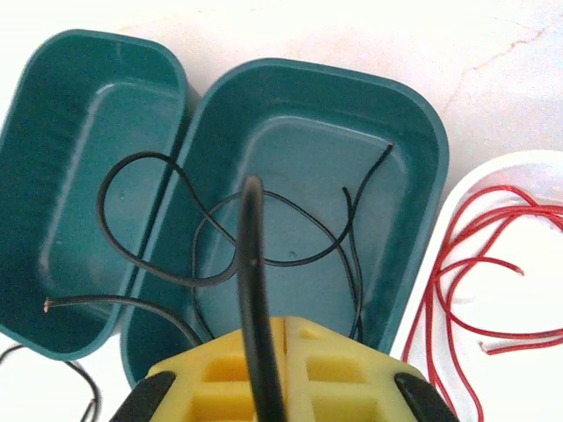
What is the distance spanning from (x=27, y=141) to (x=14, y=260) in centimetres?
10.9

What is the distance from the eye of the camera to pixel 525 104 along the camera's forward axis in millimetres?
239

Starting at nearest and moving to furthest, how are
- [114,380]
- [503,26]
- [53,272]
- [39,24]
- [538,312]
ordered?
[538,312] → [503,26] → [114,380] → [53,272] → [39,24]

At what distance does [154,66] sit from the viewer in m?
0.283

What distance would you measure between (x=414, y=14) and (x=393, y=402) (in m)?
0.294

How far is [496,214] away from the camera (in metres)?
0.230

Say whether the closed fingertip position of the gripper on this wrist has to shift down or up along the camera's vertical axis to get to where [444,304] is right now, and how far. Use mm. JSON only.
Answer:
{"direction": "down", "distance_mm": 29}

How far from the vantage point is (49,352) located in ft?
0.810

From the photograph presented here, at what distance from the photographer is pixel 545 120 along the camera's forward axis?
0.234 m

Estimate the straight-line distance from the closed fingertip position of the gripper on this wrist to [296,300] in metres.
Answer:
0.174

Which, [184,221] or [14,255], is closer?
[184,221]

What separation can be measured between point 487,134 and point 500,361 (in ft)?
0.505

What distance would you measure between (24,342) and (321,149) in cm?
26.7

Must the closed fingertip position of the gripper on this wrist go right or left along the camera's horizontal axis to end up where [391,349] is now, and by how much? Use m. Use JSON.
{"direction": "right", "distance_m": 0.059}

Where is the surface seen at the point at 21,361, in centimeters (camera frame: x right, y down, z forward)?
(-25.2, 14.7, 33.4)

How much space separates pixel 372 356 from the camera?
6.9cm

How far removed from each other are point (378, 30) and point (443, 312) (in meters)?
0.220

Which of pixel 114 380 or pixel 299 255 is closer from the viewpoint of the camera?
pixel 299 255

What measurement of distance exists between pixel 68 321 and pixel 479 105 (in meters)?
0.369

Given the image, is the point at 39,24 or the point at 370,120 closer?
the point at 370,120

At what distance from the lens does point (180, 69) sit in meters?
0.243

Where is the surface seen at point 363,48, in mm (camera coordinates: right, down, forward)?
(67, -130, 276)

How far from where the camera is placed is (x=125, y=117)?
12.95 inches

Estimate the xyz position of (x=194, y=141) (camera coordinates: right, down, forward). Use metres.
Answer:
(-0.058, -0.047, 0.235)

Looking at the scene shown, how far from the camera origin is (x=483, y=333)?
21.9 centimetres

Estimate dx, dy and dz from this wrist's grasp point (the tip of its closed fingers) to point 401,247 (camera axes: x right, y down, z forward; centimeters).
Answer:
(7.7, -1.0, 12.9)

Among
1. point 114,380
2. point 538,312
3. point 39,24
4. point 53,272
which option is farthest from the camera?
point 39,24
